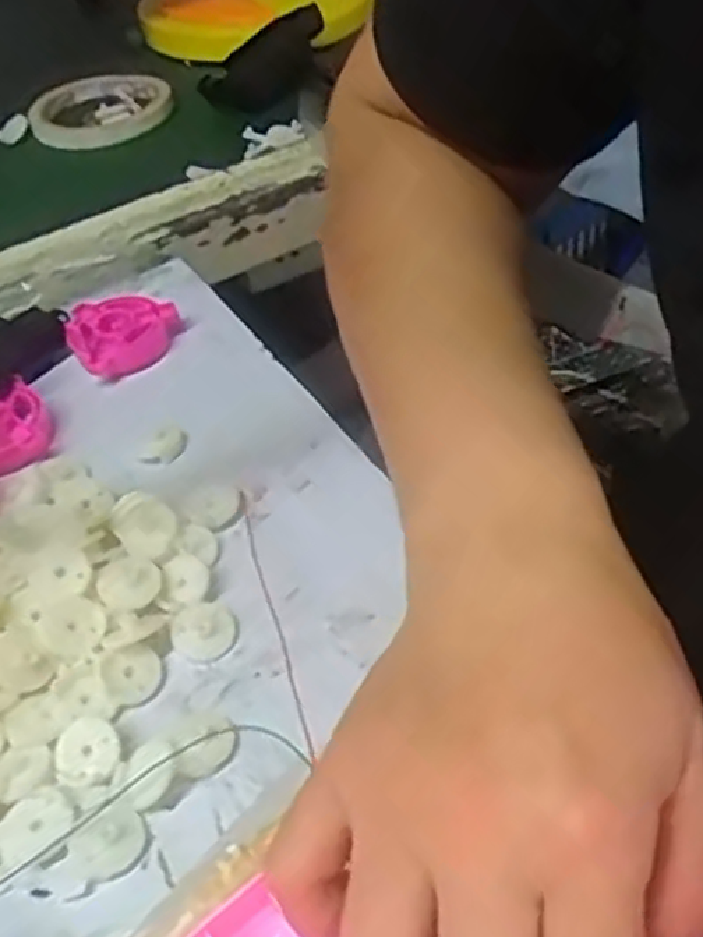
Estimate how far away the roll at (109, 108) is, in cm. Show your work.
Edge pixels: (29, 125), (173, 97)
Actual size ≈ 10.6 cm
Size in the image = √((173 − 29)² + (125 − 97)²) = 147 px
Focal length ≈ 950 px
Distance = focal length × actual size ÷ size in the image = 950 × 10.6 ÷ 147 = 68.5 cm
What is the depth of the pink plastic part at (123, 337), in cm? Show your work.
Edge pixels: (64, 327), (182, 327)
Actual size ≈ 6.0 cm
Size in the image = 182 − 64 = 118 px
Distance = focal length × actual size ÷ size in the image = 950 × 6.0 ÷ 118 = 48.3 cm
